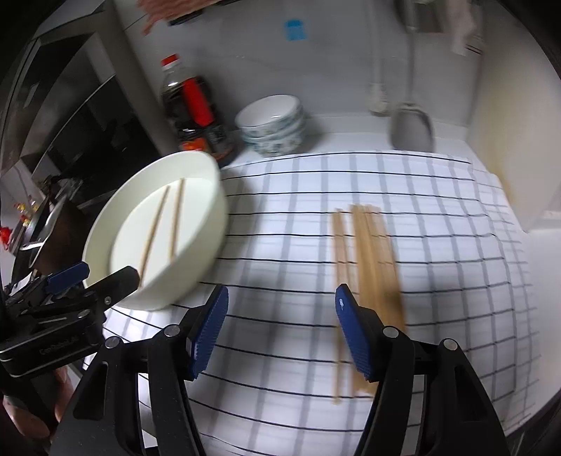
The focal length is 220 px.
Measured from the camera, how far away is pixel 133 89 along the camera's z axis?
289mm

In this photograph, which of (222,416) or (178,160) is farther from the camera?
(178,160)

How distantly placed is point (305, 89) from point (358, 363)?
0.449m

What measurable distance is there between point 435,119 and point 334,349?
0.503m

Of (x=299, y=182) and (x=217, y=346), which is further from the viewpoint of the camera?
(x=299, y=182)

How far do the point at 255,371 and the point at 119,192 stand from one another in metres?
0.411

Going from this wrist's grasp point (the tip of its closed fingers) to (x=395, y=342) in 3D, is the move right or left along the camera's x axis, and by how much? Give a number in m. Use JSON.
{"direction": "right", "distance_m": 0.042}

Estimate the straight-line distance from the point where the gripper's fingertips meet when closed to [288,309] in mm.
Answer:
117

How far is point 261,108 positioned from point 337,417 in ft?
1.584

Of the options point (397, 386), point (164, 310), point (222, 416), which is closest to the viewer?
point (397, 386)

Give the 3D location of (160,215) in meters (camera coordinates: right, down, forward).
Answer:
(-0.219, -0.043, 0.344)

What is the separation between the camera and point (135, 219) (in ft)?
1.186

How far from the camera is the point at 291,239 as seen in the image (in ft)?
0.950

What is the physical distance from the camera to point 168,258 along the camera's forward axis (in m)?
0.285

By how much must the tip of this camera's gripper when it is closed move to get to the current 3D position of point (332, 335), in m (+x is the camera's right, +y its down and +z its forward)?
(0.054, 0.066, 0.081)

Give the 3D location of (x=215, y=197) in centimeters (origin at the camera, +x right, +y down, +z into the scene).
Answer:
(-8.1, -5.2, 25.4)

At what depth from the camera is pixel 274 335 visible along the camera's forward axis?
8.79 inches

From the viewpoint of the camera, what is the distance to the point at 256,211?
1.082 ft

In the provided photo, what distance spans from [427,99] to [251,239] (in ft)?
1.513

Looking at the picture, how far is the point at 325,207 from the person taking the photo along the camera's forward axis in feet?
1.008

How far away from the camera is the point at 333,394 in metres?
0.174

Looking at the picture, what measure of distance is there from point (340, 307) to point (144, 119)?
0.504 meters

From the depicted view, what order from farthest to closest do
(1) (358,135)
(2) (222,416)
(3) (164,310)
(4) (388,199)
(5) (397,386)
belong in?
1. (1) (358,135)
2. (4) (388,199)
3. (3) (164,310)
4. (2) (222,416)
5. (5) (397,386)

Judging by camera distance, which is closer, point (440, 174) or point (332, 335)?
point (332, 335)

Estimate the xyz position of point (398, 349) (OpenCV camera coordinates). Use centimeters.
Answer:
(4.3, 4.0, 6.3)

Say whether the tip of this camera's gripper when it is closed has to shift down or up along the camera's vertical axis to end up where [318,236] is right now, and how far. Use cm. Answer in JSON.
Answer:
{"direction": "up", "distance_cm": 4.0}

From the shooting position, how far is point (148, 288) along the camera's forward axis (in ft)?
0.650
